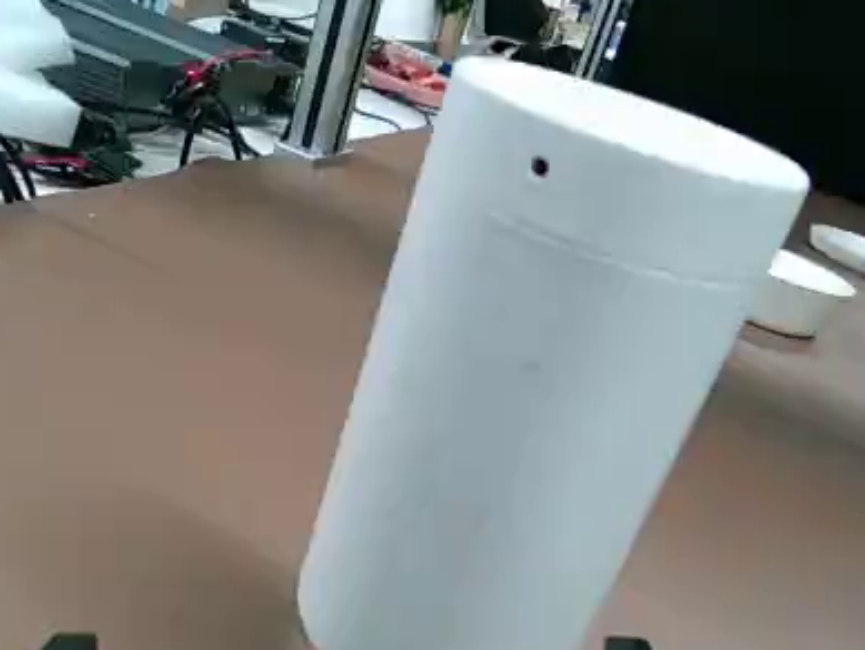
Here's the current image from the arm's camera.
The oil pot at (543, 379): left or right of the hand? right
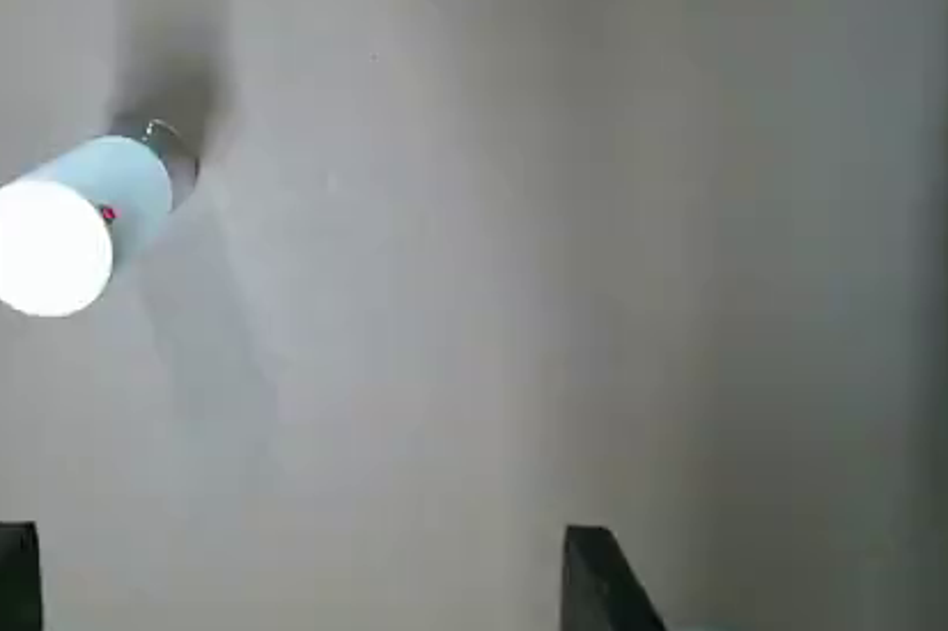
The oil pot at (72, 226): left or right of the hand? left
